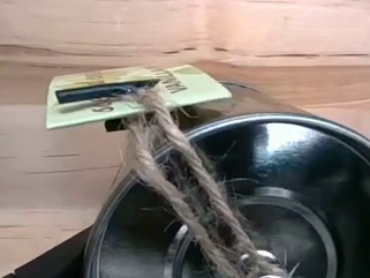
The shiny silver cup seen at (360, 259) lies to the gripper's right.
